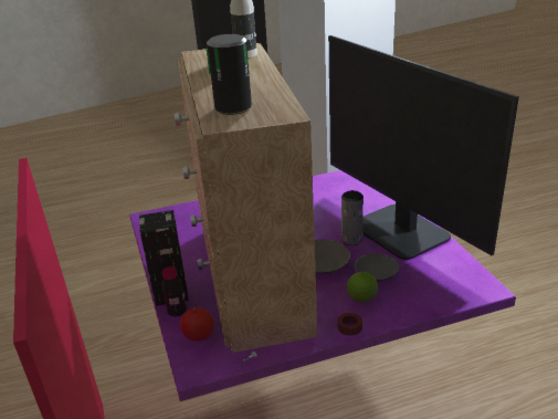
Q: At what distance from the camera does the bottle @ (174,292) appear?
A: The bottle @ (174,292) sits about 1.36 m away.
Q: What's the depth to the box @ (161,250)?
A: The camera is 1.36 m from the box @ (161,250).
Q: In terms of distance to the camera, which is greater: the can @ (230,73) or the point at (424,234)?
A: Looks like the point at (424,234).
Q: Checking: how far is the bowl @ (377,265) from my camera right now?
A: Roughly 1.50 m.
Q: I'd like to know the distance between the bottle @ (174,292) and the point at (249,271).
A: Roughly 0.25 m in a straight line.
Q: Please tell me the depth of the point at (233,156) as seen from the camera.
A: About 1.07 m from the camera.
